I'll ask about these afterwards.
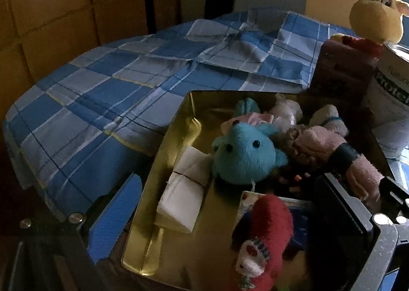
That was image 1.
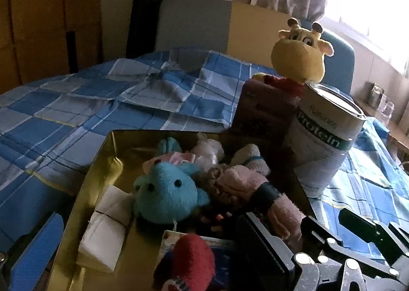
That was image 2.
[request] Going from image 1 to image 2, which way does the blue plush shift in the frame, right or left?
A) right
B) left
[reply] B)
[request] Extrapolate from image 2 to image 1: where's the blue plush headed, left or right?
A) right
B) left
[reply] A)
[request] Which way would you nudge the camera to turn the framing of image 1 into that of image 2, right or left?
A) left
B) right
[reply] B)
